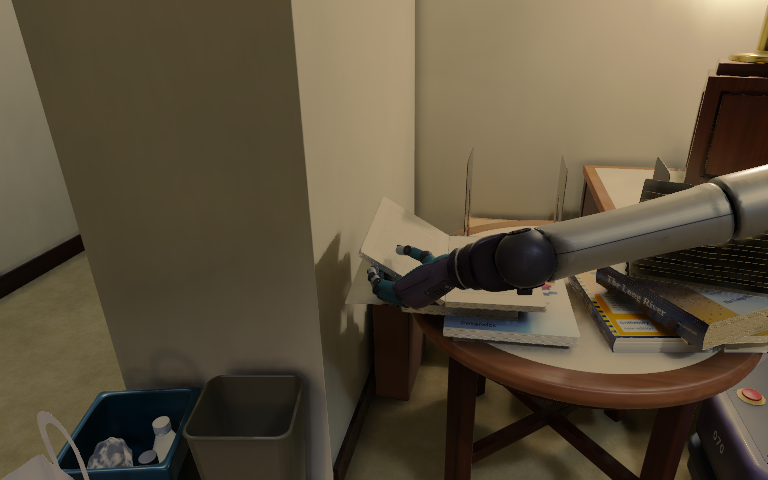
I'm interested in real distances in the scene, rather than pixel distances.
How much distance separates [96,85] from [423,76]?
1.123 m

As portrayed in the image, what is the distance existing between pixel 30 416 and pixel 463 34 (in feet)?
5.490

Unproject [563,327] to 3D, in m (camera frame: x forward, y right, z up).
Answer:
(0.803, 0.284, -0.138)

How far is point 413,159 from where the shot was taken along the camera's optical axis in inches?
72.09

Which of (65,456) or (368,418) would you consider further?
(368,418)

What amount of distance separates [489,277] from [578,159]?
4.010 feet

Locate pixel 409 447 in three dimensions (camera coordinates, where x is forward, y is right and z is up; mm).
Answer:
(1225, 61, -500)

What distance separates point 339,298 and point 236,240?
254 mm

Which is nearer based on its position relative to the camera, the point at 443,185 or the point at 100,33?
the point at 100,33

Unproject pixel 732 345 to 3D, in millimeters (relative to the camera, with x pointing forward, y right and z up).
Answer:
(783, 537, -163)

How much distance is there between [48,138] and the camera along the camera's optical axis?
2075 mm

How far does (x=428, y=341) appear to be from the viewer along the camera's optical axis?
5.287 ft

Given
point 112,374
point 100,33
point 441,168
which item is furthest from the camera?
point 441,168

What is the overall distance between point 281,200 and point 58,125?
41.5cm

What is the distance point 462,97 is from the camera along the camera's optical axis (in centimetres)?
172.6

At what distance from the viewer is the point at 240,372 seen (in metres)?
1.024

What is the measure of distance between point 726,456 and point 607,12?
1240 millimetres

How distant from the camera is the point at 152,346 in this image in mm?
1049

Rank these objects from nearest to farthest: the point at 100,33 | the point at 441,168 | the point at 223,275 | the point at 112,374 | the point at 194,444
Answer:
the point at 100,33, the point at 194,444, the point at 223,275, the point at 112,374, the point at 441,168

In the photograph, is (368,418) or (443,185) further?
(443,185)

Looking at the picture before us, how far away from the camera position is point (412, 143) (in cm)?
178.5

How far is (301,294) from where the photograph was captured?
91.1 centimetres

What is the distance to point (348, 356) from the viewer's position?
114.4cm
